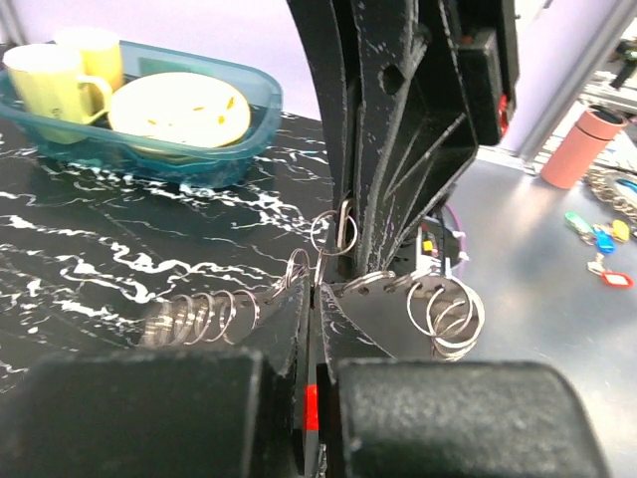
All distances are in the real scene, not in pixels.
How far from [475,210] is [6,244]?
628mm

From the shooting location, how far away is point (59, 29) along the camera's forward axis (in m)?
0.738

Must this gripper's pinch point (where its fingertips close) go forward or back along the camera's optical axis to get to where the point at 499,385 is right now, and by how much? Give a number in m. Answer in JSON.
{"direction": "back", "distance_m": 0.117}

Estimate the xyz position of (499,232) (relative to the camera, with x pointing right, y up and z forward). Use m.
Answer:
(0.272, 0.015, 0.587)

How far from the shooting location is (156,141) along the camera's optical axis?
46.2 centimetres

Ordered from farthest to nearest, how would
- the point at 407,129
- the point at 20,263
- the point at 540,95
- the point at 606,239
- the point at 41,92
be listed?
the point at 540,95
the point at 606,239
the point at 41,92
the point at 20,263
the point at 407,129

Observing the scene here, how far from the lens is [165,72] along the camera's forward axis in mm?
633

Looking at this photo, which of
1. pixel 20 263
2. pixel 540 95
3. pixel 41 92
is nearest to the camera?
pixel 20 263

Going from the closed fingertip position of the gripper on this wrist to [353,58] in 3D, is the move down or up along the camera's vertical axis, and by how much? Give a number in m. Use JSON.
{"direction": "up", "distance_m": 0.084}

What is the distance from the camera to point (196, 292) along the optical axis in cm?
43.2

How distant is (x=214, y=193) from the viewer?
21.33 inches

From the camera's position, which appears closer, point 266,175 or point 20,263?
point 20,263

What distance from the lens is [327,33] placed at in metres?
0.131

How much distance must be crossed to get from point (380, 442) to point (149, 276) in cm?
45.1

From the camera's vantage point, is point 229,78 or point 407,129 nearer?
point 407,129

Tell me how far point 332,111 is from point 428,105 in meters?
0.041

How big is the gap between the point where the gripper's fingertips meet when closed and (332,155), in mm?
53

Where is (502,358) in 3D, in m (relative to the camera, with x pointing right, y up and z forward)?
(0.208, -0.133, 0.439)

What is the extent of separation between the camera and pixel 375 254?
6.08 inches

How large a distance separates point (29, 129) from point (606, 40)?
0.828 meters

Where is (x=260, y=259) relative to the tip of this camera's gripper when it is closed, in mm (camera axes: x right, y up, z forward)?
(-71, -1, 329)

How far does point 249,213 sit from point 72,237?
0.212 meters

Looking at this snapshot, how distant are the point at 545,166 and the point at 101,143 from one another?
0.729 meters

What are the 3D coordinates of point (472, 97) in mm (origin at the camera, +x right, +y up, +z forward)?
(58, 56, 148)

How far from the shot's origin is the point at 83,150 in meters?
0.499

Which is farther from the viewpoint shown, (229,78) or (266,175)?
(229,78)

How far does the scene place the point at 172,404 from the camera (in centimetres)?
3.0
